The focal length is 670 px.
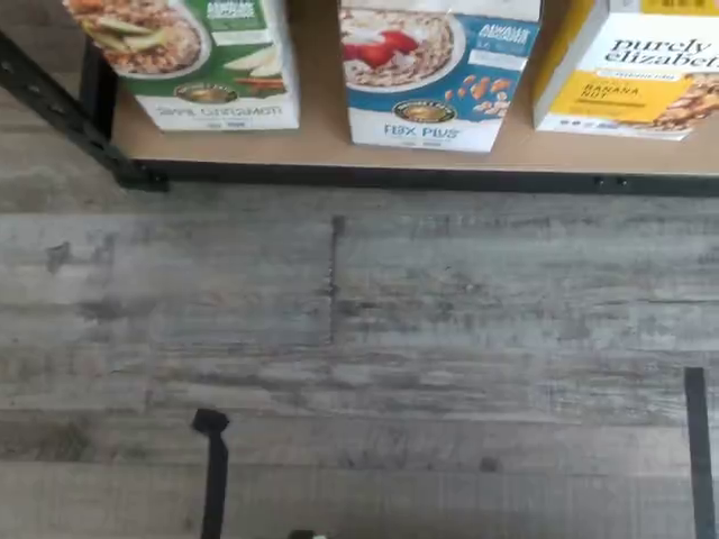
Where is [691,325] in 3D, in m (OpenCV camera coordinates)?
(0.311, 0.042, 0.658)

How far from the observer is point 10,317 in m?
0.682

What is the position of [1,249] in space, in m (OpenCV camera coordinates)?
(-0.373, -0.032, 0.692)

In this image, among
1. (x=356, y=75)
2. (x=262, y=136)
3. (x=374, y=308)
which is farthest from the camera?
(x=374, y=308)

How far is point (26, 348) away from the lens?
677 millimetres

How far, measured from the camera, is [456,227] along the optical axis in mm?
678

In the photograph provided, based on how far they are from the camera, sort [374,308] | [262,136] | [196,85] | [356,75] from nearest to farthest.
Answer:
[356,75], [196,85], [262,136], [374,308]

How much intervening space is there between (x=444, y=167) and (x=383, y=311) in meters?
0.154

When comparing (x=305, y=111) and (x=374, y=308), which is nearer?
(x=305, y=111)

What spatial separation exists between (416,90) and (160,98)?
0.207m

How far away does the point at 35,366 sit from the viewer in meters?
0.674

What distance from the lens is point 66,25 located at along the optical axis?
725 millimetres

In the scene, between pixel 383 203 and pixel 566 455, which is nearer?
pixel 566 455

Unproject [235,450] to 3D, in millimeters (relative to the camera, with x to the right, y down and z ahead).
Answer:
(-129, 163, 656)

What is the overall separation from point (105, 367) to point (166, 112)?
0.264 meters

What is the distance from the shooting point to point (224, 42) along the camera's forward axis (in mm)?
463

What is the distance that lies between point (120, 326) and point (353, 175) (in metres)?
0.276

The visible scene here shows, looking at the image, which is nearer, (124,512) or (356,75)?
(356,75)

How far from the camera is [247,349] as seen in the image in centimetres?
66.8

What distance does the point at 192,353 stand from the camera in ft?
2.197

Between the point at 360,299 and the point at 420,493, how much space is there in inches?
7.63

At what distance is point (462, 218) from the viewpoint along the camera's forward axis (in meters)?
0.680

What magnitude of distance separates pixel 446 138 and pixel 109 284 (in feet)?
1.199
